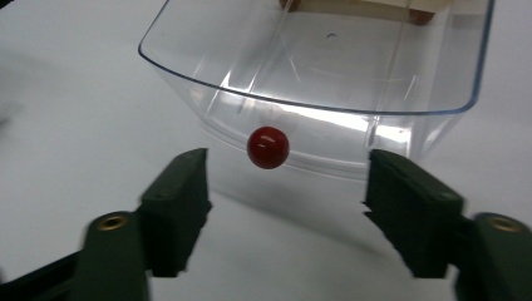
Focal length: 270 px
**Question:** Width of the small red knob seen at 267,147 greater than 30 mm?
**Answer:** No.

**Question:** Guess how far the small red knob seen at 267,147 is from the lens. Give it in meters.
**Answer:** 0.107 m.

